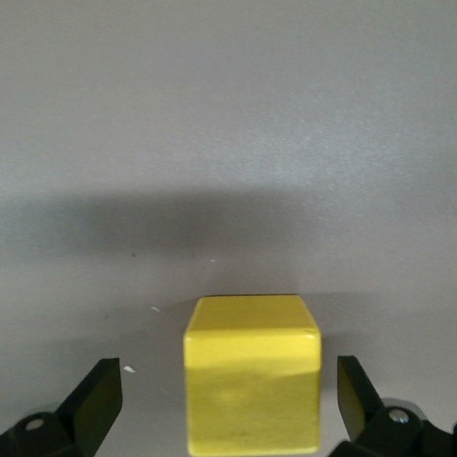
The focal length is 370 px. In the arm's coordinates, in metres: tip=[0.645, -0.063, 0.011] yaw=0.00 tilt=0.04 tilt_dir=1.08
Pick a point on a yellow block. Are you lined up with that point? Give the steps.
Yellow block: at (252, 347)
Spot straight below the gripper: (229, 364)
Error right in the image ≈ 0.010 m
Error up in the image ≈ 0.020 m
Image right, in the arm's axes = (cos(yaw), sin(yaw)) = (cos(0.00), sin(0.00)) = (1.000, 0.000)
Image up, in the arm's axes = (-sin(yaw), cos(yaw)) = (0.000, 1.000)
Move = error right × image right + error up × image up = 0.010 × (1.000, 0.000) + 0.020 × (0.000, 1.000) = (0.010, 0.020) m
New position = tip + move = (0.645, -0.063) + (0.010, 0.020) = (0.655, -0.043) m
Distance to move = √(0.010² + 0.020²) = 0.022 m
Lined up (within 0.02 m)? 0.022 ≥ 0.02, so no
